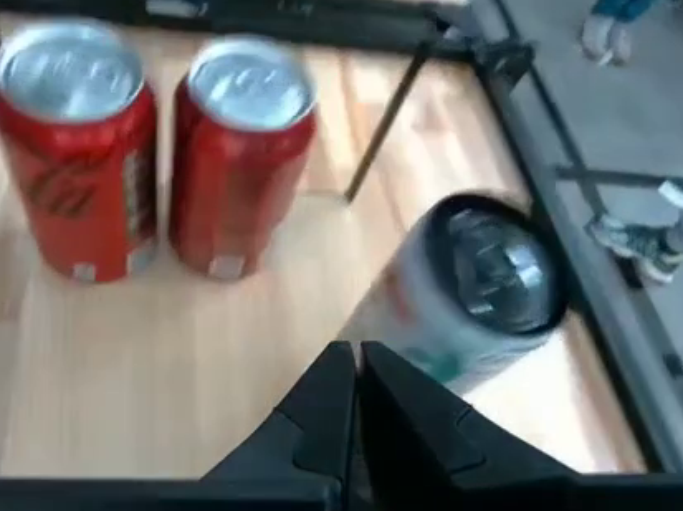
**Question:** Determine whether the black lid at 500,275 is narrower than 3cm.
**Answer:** No

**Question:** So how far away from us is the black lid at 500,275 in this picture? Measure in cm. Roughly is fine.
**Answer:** About 17cm

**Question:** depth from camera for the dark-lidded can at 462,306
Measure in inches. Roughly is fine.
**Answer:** About 6in

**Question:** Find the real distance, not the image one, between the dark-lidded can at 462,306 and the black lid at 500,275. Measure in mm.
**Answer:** About 19mm

